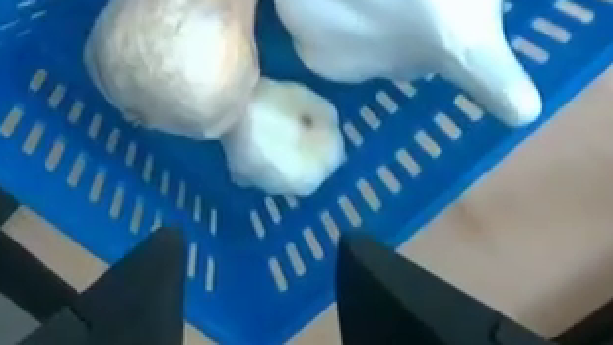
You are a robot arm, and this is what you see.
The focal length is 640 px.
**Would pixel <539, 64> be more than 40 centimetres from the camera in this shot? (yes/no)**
no

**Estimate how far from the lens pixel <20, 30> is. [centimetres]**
around 15.9 centimetres

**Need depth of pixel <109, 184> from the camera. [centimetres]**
around 17.1 centimetres

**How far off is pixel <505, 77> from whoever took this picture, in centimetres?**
around 14.1 centimetres

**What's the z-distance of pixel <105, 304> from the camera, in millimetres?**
around 73 millimetres

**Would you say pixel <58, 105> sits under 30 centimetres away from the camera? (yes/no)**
yes

